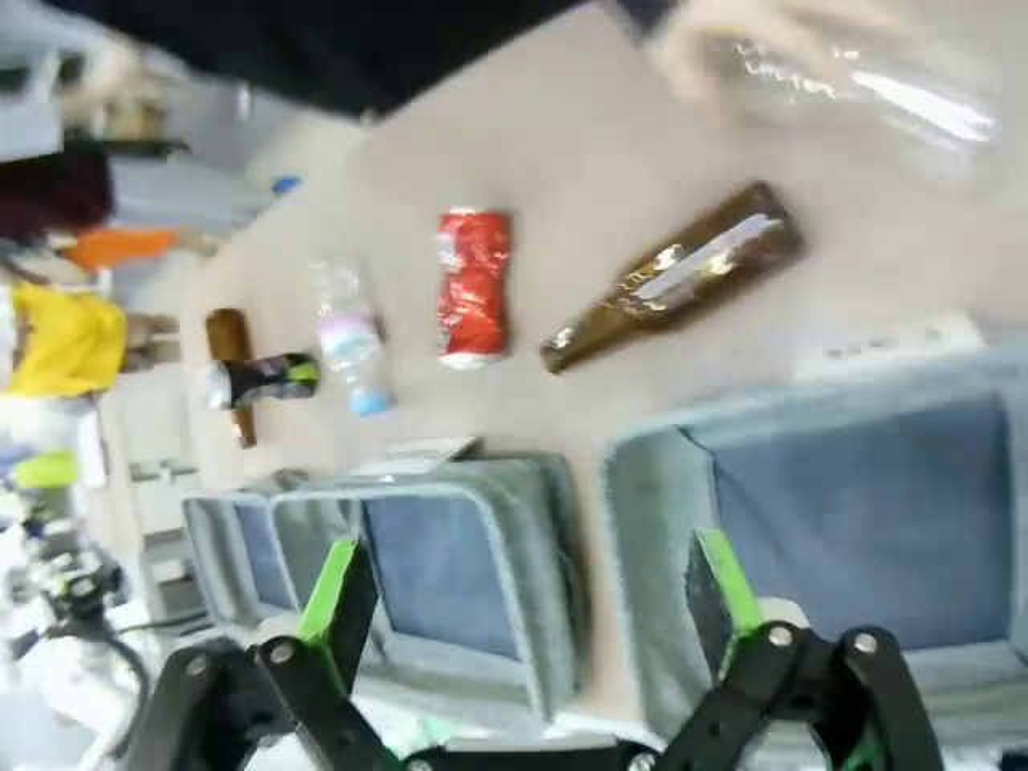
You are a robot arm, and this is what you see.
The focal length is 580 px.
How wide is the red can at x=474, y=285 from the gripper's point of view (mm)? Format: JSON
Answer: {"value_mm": 54}
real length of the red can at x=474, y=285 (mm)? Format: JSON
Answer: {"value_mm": 124}
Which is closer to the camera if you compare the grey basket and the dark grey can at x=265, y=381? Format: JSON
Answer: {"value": "grey basket"}
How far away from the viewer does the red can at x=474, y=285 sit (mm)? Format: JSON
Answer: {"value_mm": 450}
